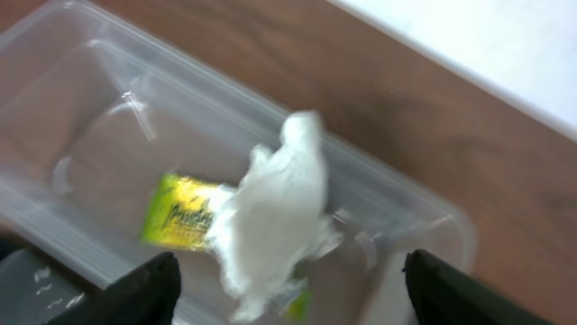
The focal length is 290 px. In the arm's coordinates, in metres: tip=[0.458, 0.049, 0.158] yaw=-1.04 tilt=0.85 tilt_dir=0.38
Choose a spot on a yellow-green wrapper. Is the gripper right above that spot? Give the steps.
Yellow-green wrapper: at (178, 219)
Spot straight below the gripper: (262, 274)
Gap right in the picture ≈ -0.068 m
Gap up in the picture ≈ 0.044 m
Picture right, in the arm's axes = (cos(yaw), sin(yaw)) = (cos(-1.04), sin(-1.04)) = (0.506, -0.862)
Picture up, in the arm's axes = (-sin(yaw), cos(yaw)) = (0.862, 0.506)
Move = gap right × picture right + gap up × picture up = -0.068 × (0.506, -0.862) + 0.044 × (0.862, 0.506) = (0.004, 0.081) m
Goal = tip + move = (0.458, 0.049) + (0.004, 0.081) = (0.462, 0.130) m
Distance to move = √(0.004² + 0.081²) = 0.081 m
Lined up (within 0.02 m)? 0.081 ≥ 0.02, so no
